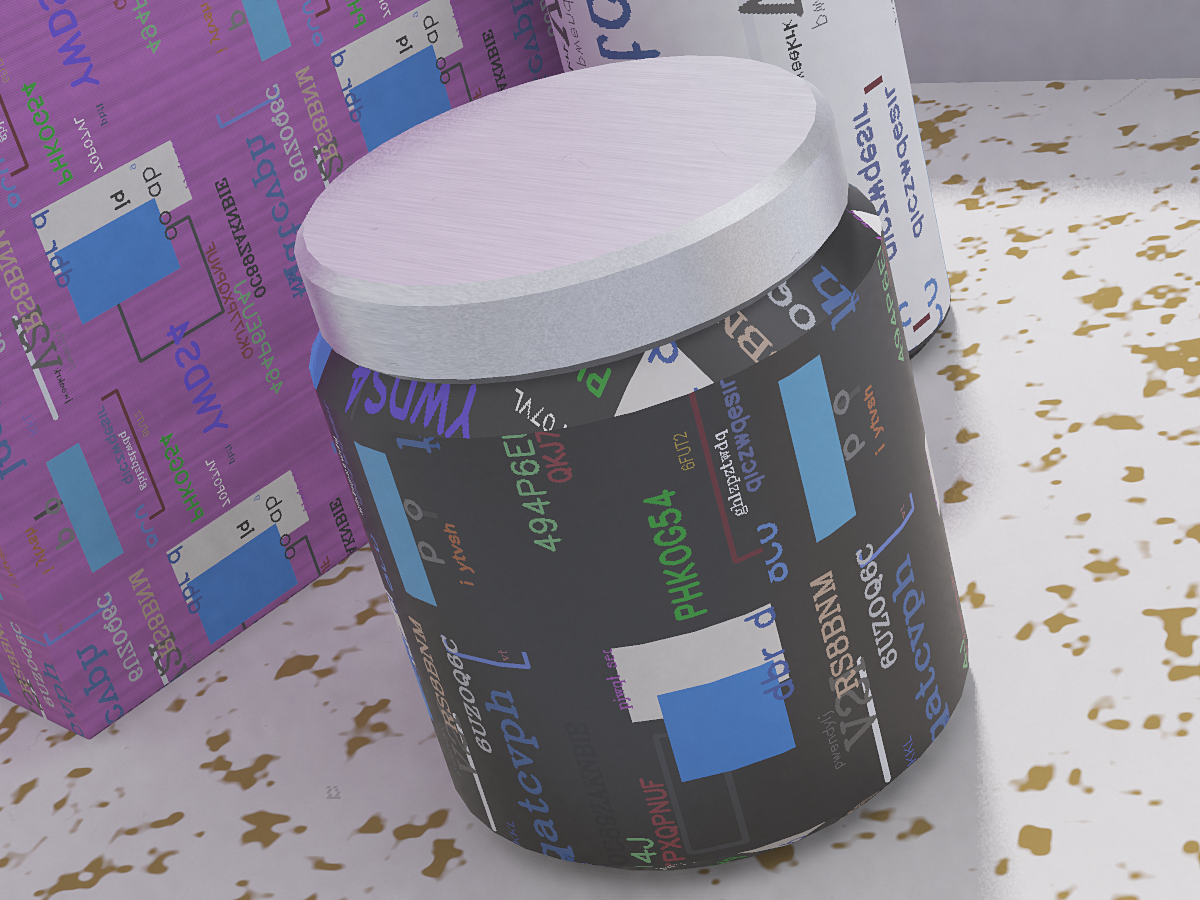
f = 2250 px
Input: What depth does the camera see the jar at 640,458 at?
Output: 29.5cm
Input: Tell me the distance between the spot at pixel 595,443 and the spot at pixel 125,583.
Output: 14.4cm
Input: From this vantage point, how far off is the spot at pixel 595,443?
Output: 29.4cm
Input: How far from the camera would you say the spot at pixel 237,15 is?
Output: 40.3cm
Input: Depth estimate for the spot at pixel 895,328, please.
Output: 32.2cm
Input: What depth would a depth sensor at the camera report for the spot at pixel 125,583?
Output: 40.7cm
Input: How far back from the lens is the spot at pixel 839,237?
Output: 31.3cm
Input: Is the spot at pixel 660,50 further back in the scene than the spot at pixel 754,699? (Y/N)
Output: Y
